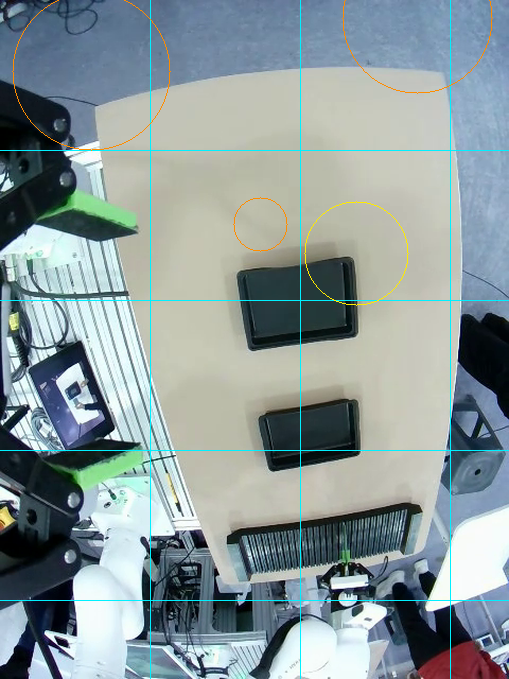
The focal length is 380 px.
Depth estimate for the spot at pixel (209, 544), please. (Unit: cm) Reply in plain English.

Maybe 88.0 cm.

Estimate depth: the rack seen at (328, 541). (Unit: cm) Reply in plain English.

Close to 85.3 cm.

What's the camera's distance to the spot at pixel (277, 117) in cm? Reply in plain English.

The depth is 52.7 cm.

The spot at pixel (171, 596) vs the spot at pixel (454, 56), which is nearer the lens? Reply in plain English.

the spot at pixel (454, 56)

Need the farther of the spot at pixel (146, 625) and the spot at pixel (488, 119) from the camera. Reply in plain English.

I'd go with the spot at pixel (146, 625).

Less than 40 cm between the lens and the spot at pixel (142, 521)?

No.

